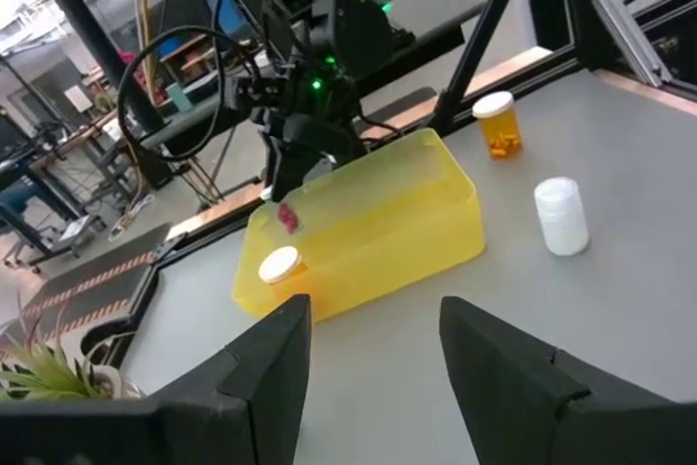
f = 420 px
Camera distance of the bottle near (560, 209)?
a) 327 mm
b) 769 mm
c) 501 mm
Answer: a
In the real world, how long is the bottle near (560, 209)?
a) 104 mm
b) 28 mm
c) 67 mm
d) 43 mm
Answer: c
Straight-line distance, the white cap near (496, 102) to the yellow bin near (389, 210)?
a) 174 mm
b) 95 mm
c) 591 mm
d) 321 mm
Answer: a
